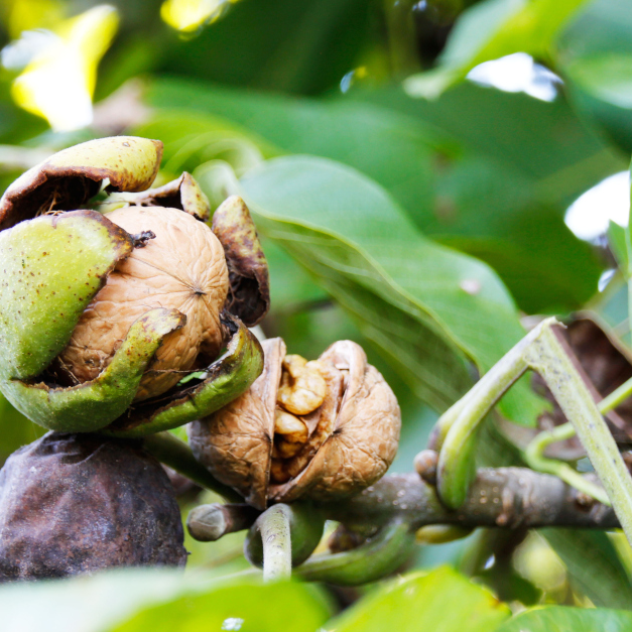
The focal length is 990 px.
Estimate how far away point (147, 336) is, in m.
0.17
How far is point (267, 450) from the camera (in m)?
0.19
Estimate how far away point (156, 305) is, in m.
0.18
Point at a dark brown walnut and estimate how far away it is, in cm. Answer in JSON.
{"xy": [80, 512], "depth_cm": 18.2}
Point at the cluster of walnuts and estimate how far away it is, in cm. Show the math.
Pixel: (148, 365)
Edge pixels: (24, 173), (257, 507)
Span in pixels = √((257 - 24)² + (507 - 173)²) = 407 px
Actual span ≈ 7.5 cm
Depth = focal length · actual span / span in pixels = 990 · 7.5 / 407 = 18.2 cm
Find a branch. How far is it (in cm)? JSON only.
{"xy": [483, 503], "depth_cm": 22.3}
